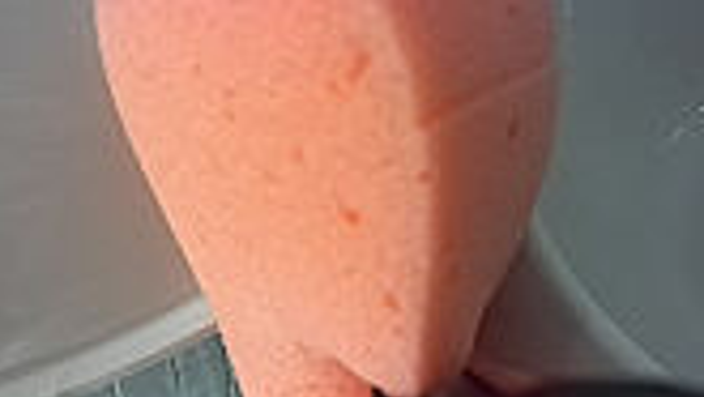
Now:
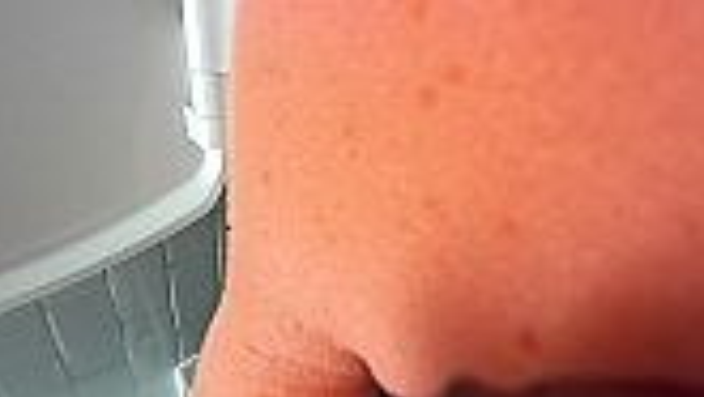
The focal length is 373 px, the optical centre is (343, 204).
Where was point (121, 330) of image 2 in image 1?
[176, 365]
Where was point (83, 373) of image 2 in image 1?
out of view
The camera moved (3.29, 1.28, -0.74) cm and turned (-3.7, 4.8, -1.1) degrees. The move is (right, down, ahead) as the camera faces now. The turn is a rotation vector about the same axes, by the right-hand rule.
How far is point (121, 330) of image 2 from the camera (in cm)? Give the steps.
Match in image 1: (176, 365)
Lens distortion: small
Without the rotation = (176, 365) rotated by (3.7, -4.8, 1.1) degrees = (139, 340)
Shift in x = 139 − 121 = 18 px
Pixels from centre = 139 − 343 = -204 px
Depth = (focal length × move right − pixels from centre × move ahead) ÷ shift = (373 × 3.29 − (-204) × (-0.74)) ÷ 18 = (1227.17 − 150.96) ÷ 18 = 1076.21 ÷ 18 = 59.8 cm
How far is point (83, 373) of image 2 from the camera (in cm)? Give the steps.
Match in image 1: out of view, so can't triangulate
Depth ≈ 59.4 cm
